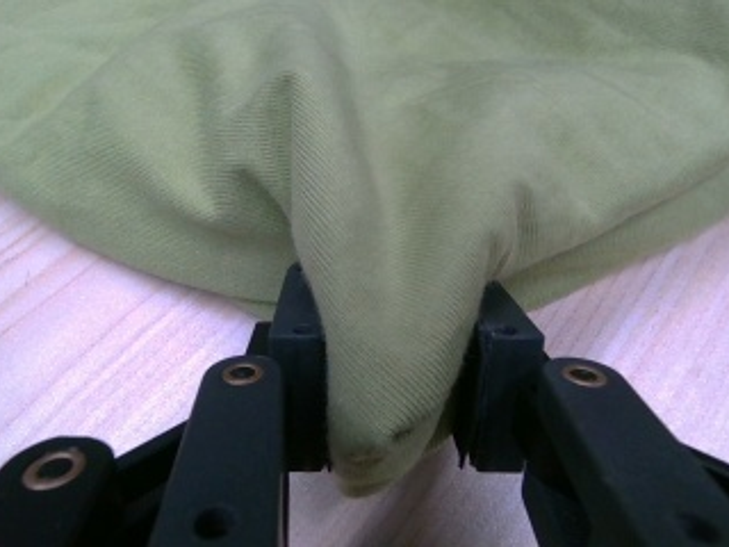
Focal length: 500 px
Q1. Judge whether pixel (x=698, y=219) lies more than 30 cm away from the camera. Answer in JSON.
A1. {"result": false}

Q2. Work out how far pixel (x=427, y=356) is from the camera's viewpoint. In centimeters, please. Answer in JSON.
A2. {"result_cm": 7.7}

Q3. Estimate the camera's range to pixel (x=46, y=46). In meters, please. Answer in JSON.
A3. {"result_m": 0.144}

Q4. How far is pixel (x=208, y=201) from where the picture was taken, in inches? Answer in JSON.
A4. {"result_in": 3.8}

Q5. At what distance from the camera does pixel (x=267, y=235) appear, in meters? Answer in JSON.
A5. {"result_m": 0.099}

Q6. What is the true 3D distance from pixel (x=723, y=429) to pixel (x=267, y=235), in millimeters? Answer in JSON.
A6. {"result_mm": 101}

